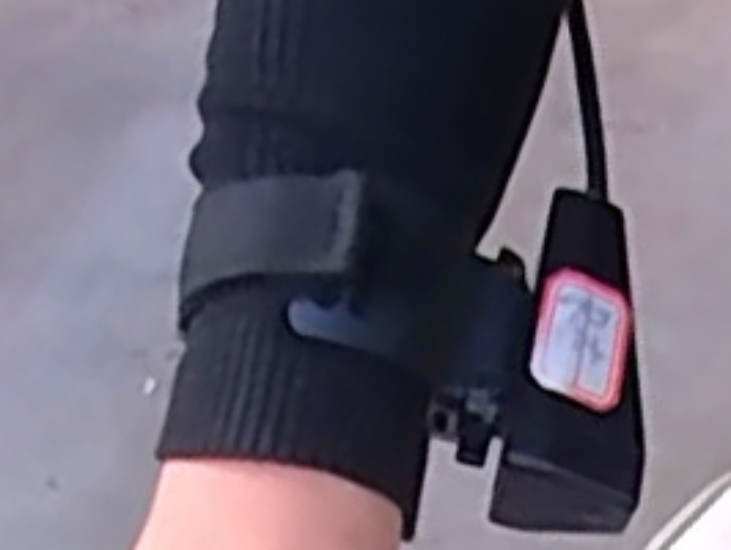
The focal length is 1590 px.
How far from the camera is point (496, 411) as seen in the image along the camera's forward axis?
1.098ft

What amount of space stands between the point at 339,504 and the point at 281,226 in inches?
2.12

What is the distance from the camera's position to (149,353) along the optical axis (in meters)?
0.576

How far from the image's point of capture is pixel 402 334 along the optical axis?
0.314 metres

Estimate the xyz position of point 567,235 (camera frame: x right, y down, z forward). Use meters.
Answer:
(0.044, -0.009, 0.352)

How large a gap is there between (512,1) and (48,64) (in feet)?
1.757

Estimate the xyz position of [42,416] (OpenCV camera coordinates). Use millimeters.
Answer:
(-113, 50, 559)

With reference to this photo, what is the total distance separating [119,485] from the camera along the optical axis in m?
0.519

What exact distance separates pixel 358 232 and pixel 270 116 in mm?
37

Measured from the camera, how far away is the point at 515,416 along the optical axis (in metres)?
0.328

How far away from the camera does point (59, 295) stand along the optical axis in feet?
2.030

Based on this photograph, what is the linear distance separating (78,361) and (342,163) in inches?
11.26

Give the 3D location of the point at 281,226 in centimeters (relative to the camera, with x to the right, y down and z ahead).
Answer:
(-1.6, -0.9, 30.9)

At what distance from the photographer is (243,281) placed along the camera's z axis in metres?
0.310

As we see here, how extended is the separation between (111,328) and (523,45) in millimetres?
284

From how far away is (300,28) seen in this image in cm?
32.5

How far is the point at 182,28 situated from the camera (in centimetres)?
85.7

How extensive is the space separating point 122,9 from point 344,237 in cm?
62.6
